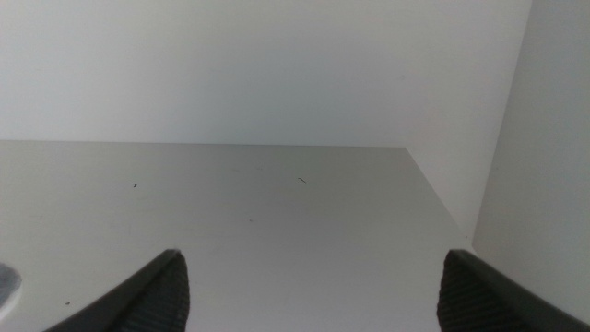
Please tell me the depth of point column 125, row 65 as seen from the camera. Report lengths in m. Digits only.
0.598
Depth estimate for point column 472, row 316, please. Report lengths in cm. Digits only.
10.0
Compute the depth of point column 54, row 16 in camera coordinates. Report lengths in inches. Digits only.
22.3
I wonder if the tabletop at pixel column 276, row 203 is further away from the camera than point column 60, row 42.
no
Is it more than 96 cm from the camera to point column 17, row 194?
no
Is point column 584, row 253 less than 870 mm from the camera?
yes
